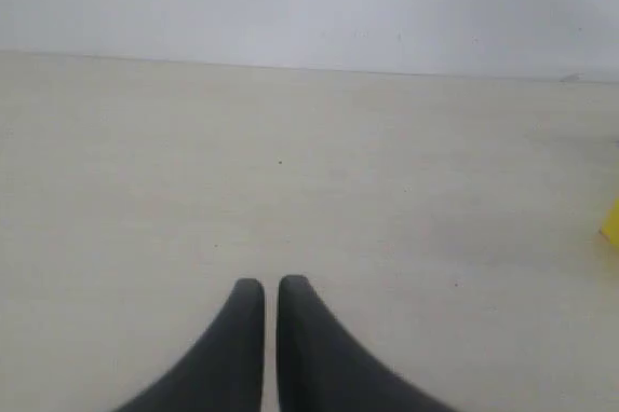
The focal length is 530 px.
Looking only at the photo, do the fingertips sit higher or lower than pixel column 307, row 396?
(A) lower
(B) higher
B
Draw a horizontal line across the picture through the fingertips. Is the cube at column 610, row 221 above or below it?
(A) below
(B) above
B
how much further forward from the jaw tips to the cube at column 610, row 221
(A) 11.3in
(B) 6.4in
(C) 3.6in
A
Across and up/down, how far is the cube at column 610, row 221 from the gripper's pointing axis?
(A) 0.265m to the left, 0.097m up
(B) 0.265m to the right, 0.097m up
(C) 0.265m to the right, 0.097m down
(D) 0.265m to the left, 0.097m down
C
